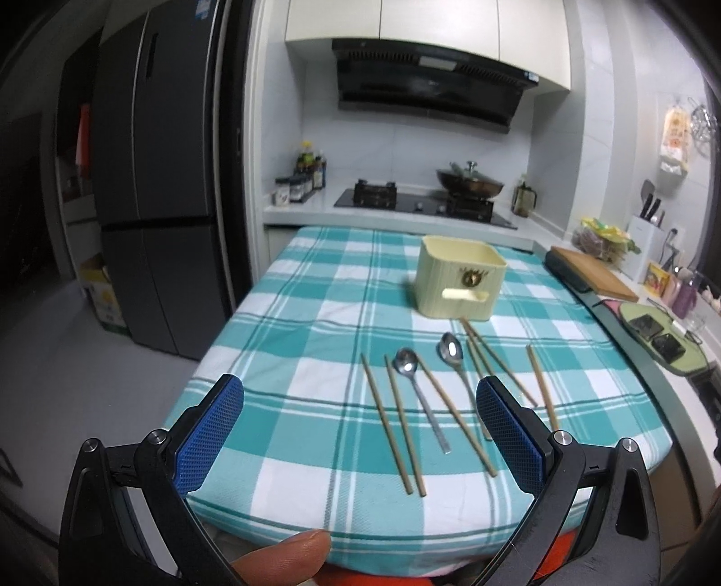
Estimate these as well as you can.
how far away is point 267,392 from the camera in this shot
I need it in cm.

34.7 cm

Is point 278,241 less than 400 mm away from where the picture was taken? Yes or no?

No

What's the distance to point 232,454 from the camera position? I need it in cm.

25.9 cm

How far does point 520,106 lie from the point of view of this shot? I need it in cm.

105.6 cm

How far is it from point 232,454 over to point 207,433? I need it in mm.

242 mm

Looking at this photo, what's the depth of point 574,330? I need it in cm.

49.9 cm

